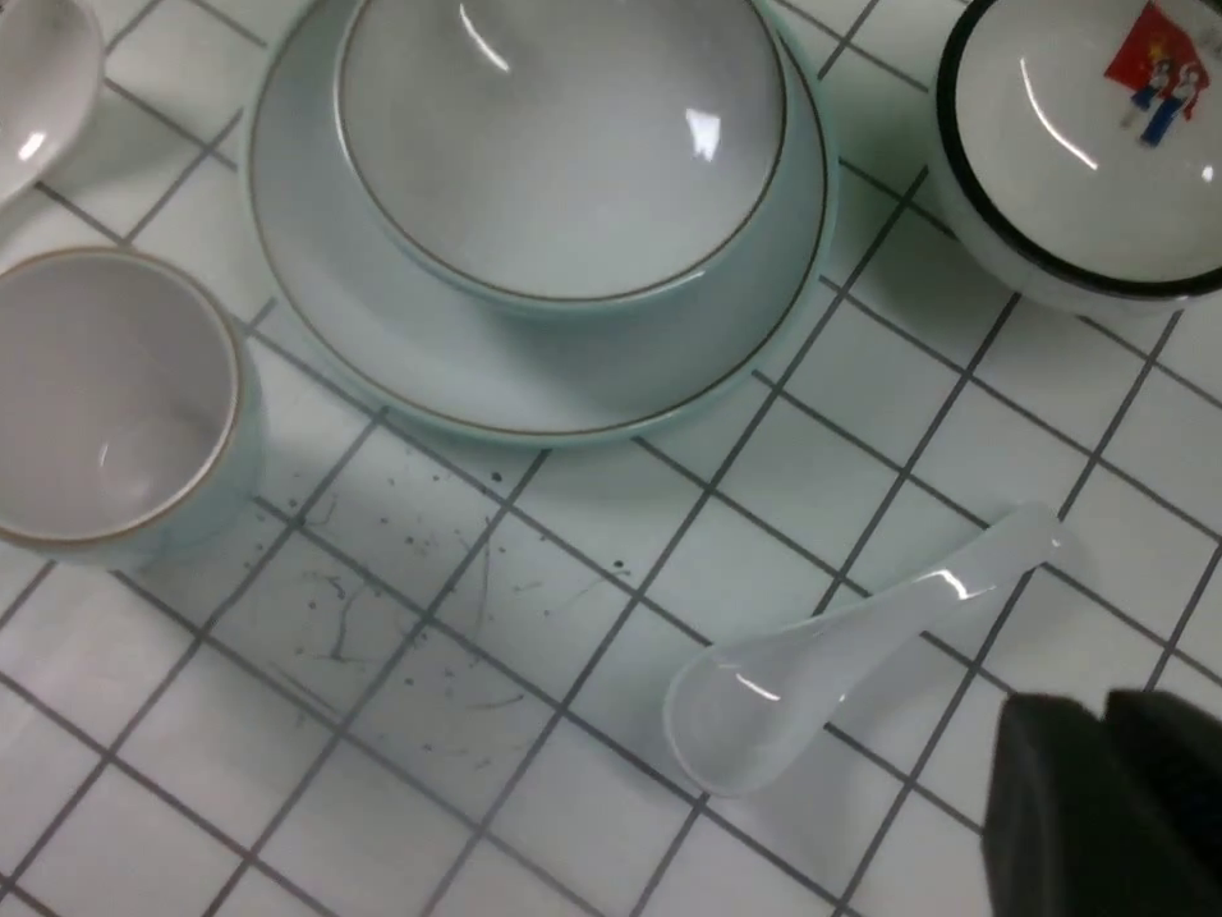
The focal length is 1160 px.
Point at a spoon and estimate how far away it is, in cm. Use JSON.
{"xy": [854, 637], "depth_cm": 36.1}
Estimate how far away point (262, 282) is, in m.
0.36
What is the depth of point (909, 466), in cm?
38.6
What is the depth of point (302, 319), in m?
0.34
